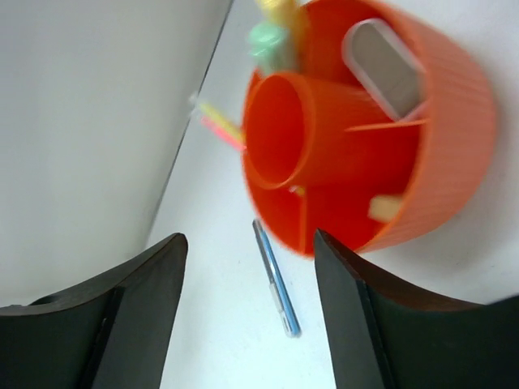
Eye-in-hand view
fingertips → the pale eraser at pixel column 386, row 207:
8 centimeters
